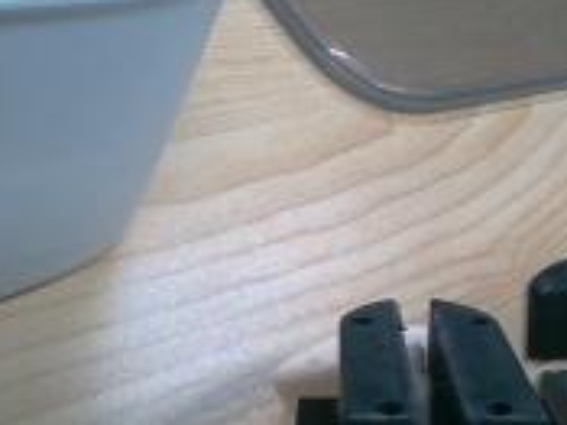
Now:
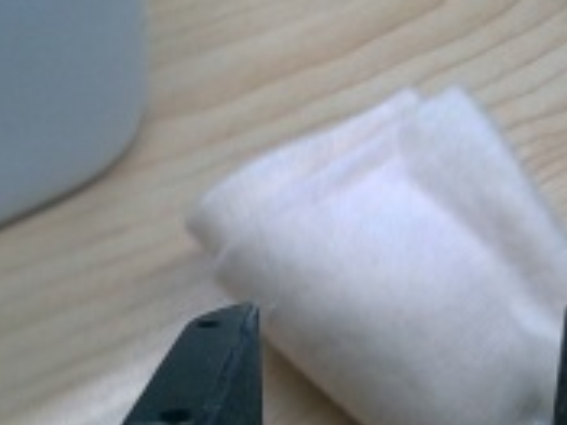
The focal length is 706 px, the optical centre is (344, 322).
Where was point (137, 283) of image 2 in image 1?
[124, 385]
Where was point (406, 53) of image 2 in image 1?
[362, 176]
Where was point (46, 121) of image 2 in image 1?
[71, 219]
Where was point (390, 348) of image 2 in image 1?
out of view
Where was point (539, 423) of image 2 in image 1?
out of view
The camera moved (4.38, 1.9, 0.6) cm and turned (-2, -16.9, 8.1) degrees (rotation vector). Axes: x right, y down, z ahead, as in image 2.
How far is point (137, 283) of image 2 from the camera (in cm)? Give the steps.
Same point in image 1: (124, 385)
Lens distortion: small
Corrected for the turn = (124, 385) rotated by (2, 16.9, -8.1) degrees = (347, 373)
Parallax in x = 347 - 137 = 210 px
Pixels from centre = 347 - 344 = 3 px
Depth = (focal length * move right - pixels from centre * move ahead) / parallax = (706 * 4.38 - 3 * 0.6) / 210 = (3092.28 - 1.8) / 210 = 3090.48 / 210 = 14.7 cm
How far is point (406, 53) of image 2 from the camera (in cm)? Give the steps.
Same point in image 1: (362, 176)
Lens distortion: small
Corrected for the turn = (362, 176) rotated by (2, 16.9, -8.1) degrees = (554, 126)
Parallax in x = 554 - 406 = 148 px
Pixels from centre = 554 - 344 = 210 px
Depth = (focal length * move right - pixels from centre * move ahead) / parallax = (706 * 4.38 - 210 * 0.6) / 148 = (3092.28 - 126) / 148 = 2966.28 / 148 = 20.0 cm
